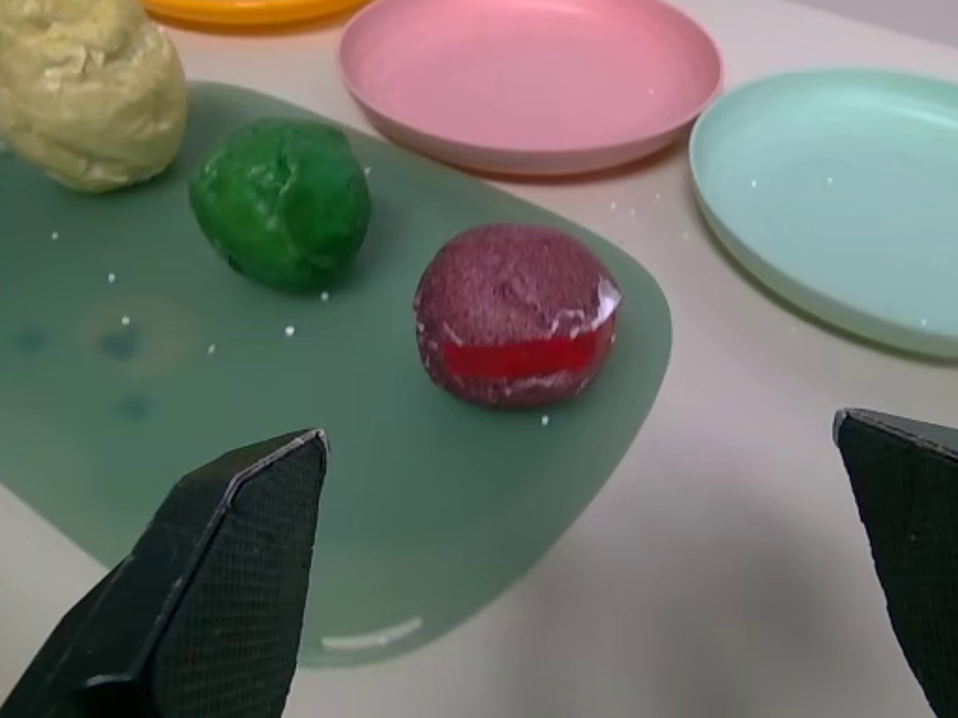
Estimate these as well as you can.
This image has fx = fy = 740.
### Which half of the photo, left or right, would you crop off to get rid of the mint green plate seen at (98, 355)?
left

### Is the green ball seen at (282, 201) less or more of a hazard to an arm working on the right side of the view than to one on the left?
less

